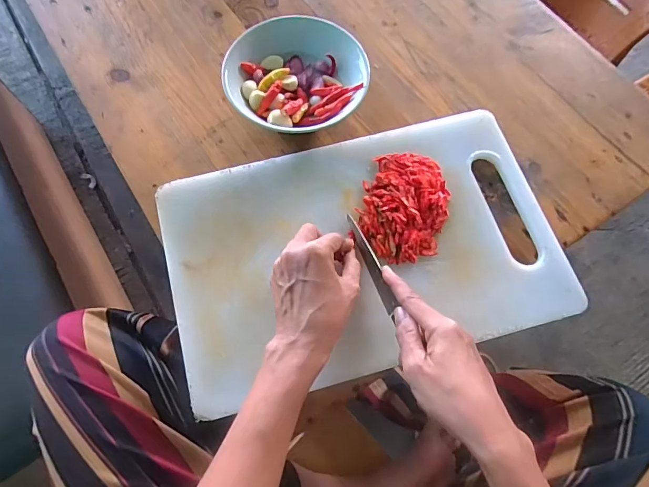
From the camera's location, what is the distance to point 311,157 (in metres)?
0.468

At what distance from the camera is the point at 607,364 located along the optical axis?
106.5cm

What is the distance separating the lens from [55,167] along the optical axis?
3.306 ft

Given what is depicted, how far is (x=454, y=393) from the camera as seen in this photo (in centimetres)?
30.9

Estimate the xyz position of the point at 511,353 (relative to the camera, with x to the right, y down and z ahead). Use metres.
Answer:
(0.466, 0.276, 1.086)

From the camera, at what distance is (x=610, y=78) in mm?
543

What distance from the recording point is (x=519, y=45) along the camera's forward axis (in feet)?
1.803

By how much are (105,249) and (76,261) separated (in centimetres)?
29.3

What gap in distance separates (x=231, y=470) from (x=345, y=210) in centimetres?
27.0

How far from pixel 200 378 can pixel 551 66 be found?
21.56 inches

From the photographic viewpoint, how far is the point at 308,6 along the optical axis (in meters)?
0.549

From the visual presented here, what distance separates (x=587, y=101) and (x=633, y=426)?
1.230 ft

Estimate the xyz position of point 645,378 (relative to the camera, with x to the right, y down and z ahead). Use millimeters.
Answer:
(756, 319, 1043)

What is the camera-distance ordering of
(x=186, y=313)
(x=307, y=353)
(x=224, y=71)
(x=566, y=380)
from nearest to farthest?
1. (x=307, y=353)
2. (x=186, y=313)
3. (x=224, y=71)
4. (x=566, y=380)

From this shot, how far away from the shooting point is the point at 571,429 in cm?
50.6

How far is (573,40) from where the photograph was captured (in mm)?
559

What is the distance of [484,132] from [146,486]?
0.509 metres

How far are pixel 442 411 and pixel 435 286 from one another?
0.145 meters

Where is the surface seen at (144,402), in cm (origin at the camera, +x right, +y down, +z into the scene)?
(-18.2, 16.0, 40.9)

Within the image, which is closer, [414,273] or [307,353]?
[307,353]

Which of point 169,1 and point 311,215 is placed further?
point 169,1

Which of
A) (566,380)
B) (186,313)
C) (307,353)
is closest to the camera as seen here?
(307,353)

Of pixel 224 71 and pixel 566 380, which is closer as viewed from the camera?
pixel 224 71
